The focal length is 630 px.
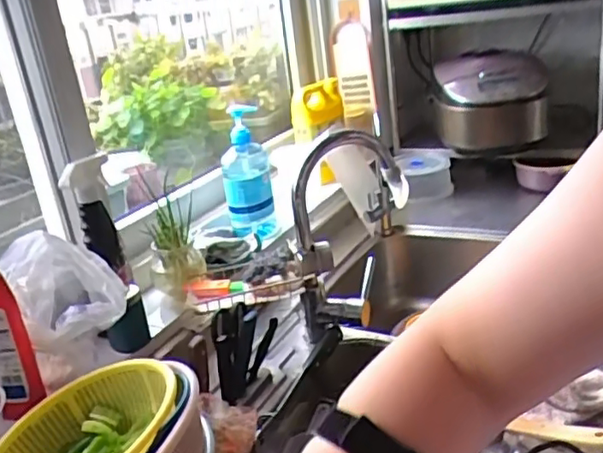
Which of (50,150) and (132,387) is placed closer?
(132,387)

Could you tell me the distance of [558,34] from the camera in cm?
210.9

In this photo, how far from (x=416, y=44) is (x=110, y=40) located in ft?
2.997

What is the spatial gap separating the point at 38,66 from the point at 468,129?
1085 millimetres

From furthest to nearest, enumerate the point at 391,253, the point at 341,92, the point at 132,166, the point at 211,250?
the point at 341,92 > the point at 391,253 > the point at 132,166 > the point at 211,250

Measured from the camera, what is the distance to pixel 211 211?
1.369 metres

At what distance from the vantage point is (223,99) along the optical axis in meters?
1.664

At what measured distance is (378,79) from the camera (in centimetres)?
169.0

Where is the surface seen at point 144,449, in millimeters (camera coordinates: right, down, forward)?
(-146, 206, 576)

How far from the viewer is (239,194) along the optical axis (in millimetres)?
1314

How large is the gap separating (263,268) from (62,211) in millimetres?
315

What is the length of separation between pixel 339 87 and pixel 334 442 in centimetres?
156.6

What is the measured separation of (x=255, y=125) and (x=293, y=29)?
11.26 inches

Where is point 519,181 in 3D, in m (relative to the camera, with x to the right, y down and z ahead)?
(0.562, -0.115, 1.620)

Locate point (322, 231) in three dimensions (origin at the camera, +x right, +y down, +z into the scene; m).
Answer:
(0.049, 0.012, 1.497)

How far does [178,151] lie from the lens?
1.493 m

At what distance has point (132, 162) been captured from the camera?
1.348 meters

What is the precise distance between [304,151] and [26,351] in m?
0.967

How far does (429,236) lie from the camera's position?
4.990ft

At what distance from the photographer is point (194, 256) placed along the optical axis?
103.2cm

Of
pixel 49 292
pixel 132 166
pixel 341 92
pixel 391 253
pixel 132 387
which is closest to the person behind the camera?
pixel 132 387

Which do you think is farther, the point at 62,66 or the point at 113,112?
the point at 113,112
